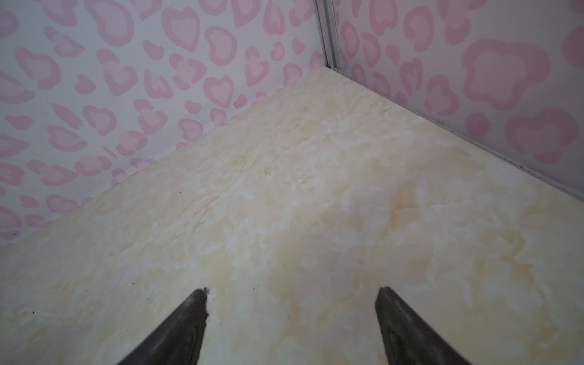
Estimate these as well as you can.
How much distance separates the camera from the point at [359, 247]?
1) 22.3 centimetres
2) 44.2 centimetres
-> 1
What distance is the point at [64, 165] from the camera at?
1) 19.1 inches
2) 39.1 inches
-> 1
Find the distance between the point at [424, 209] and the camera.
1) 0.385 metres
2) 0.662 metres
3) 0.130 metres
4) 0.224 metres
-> 4
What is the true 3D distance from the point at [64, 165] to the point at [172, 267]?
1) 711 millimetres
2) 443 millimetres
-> 2
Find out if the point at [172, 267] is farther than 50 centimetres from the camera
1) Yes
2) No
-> 2
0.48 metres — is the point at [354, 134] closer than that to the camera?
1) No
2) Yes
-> 2
